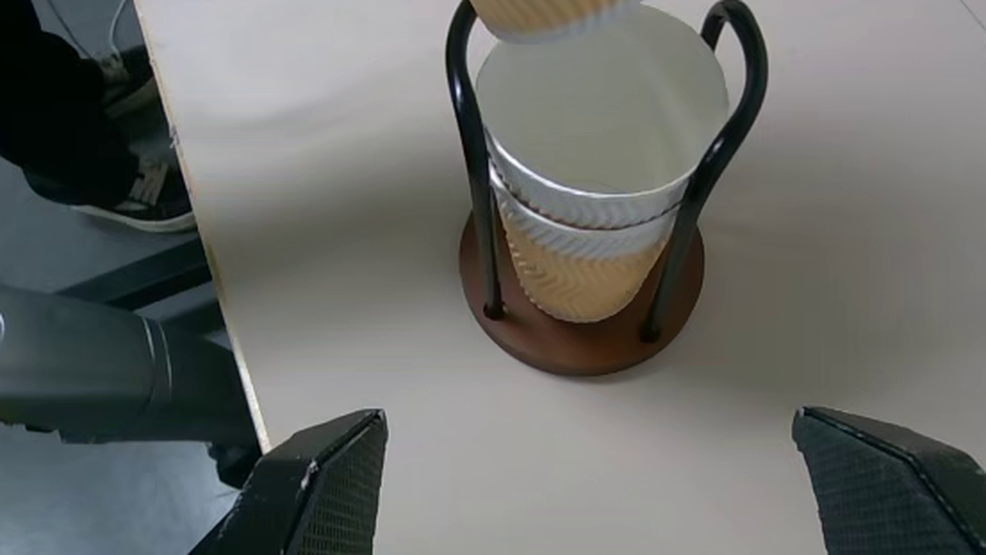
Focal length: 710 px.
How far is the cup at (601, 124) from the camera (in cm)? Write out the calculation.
True size ≈ 7.5 cm
Endpoints: (490, 155), (726, 91)
Size in pixels = √((726 - 490)² + (155 - 91)²) = 245 px
Depth = focal length · true size / size in pixels = 710 · 7.5 / 245 = 21.7 cm
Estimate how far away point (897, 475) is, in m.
0.078
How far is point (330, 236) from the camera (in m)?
0.335
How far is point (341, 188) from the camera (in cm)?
34.3
